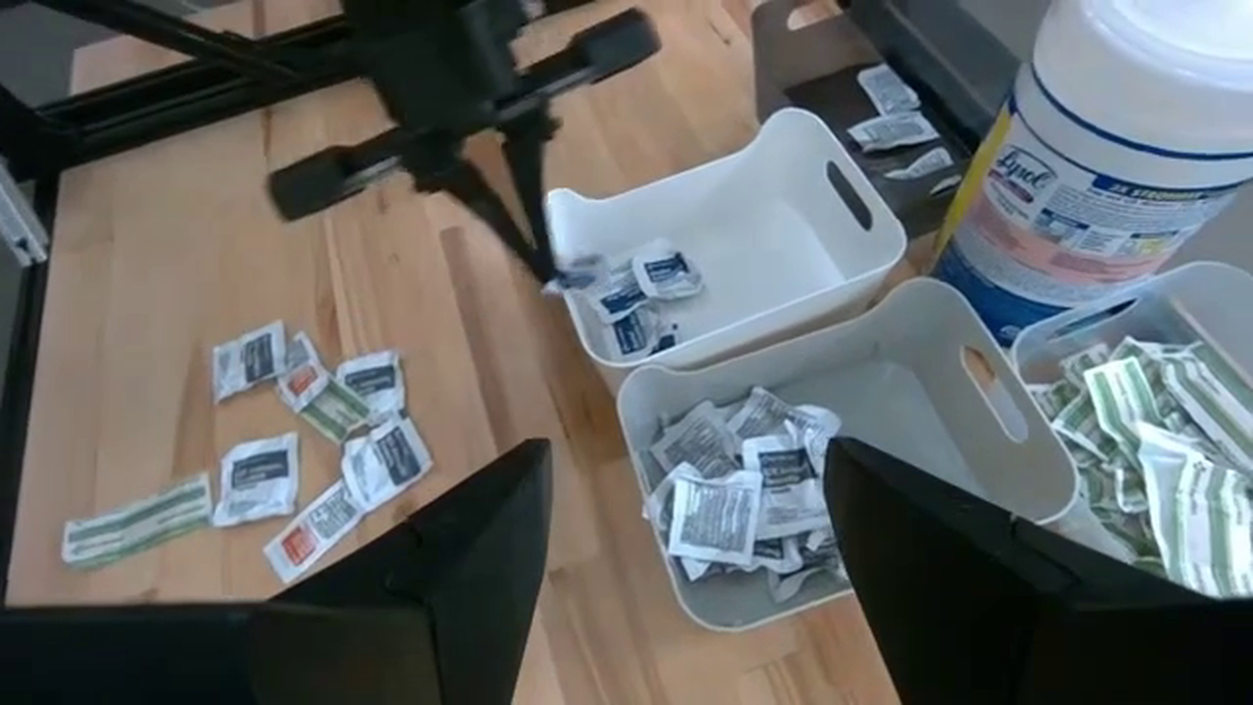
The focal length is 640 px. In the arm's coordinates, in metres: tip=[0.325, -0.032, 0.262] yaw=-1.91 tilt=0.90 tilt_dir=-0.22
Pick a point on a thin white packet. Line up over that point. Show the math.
Thin white packet: at (263, 461)
Going straight down, the gripper lands at: (727, 628)
Error right in the picture ≈ -0.297 m
Error up in the picture ≈ 0.106 m
Picture right, in the arm's axes = (cos(yaw), sin(yaw)) = (cos(-1.91), sin(-1.91)) = (-0.333, -0.943)
Picture up, in the arm's axes = (-sin(yaw), cos(yaw)) = (0.943, -0.333)
Move = error right × picture right + error up × picture up = -0.297 × (-0.333, -0.943) + 0.106 × (0.943, -0.333) = (0.199, 0.245) m
Target = tip + move = (0.325, -0.032) + (0.199, 0.245) = (0.524, 0.213) m
Length of the move = √(0.199² + 0.245²) = 0.316 m
Lined up already (within 0.02 m)? 0.316 ≥ 0.02, so no
